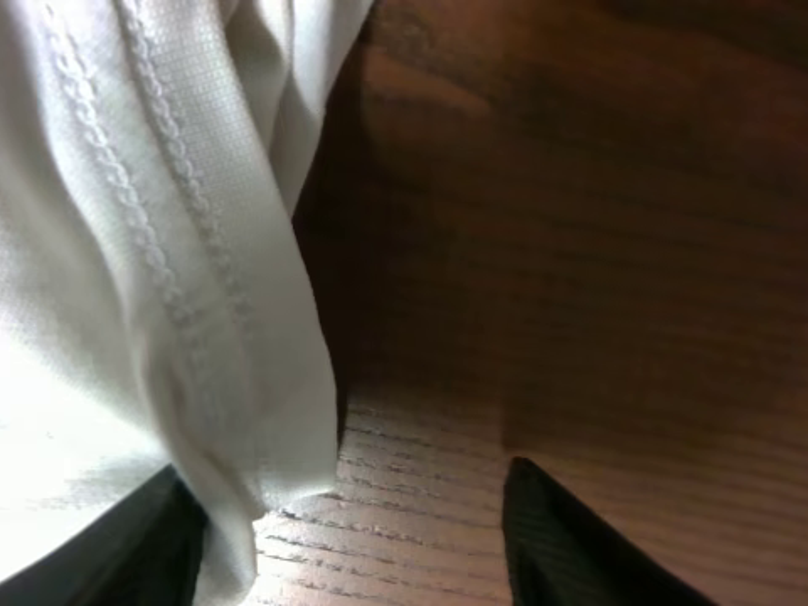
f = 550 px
To line the gripper up with the white fabric located at 74,339 in its own frame, it must move 2.6 centimetres up.
Moving straight along its axis, the tool tip reaches the level of the white fabric located at 74,339 after 1.0 centimetres.
With respect to the fingers, the white fabric located at 74,339 is located on the left.
